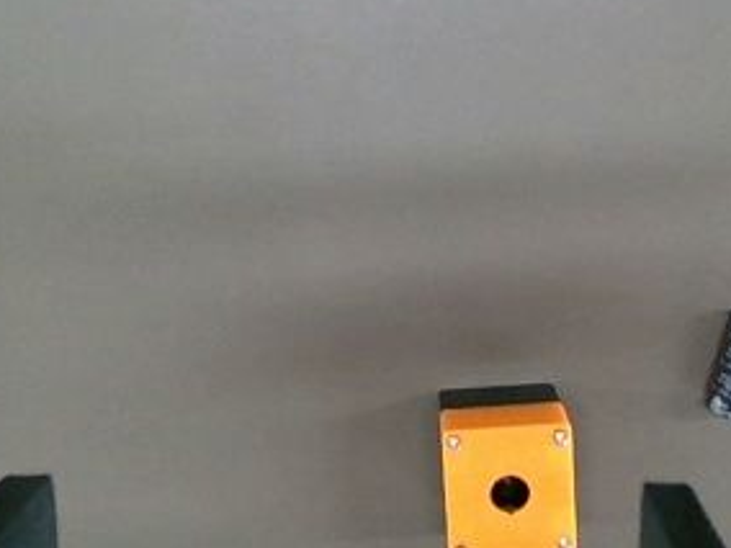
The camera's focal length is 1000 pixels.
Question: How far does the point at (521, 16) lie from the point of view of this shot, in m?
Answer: ~0.560 m.

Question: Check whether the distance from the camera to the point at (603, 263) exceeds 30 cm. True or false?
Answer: True.

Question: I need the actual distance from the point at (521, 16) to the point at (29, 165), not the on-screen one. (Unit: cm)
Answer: ~30.1 cm.

